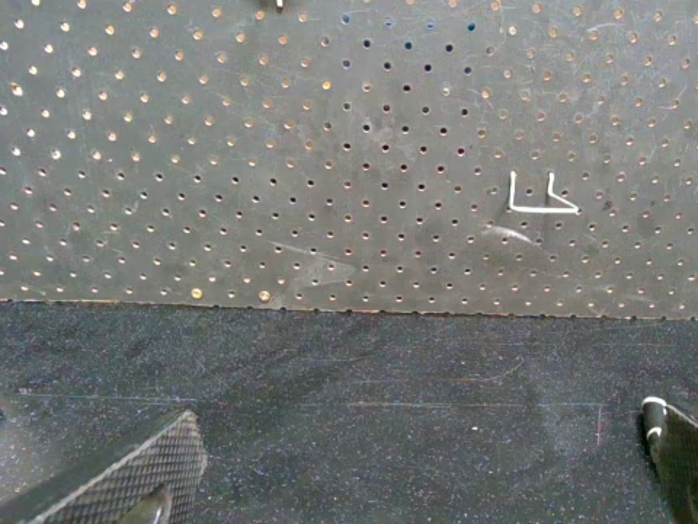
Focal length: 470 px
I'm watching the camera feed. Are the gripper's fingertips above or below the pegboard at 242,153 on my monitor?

Below

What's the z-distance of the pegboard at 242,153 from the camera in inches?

Approx. 12.6 inches

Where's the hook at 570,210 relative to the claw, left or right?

Right

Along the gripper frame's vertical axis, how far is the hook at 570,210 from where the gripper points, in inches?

Down by 1.6 inches

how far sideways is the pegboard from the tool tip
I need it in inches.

Left by 5.0 inches

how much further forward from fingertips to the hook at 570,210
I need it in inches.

Approx. 9.8 inches

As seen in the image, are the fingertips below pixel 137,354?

Yes

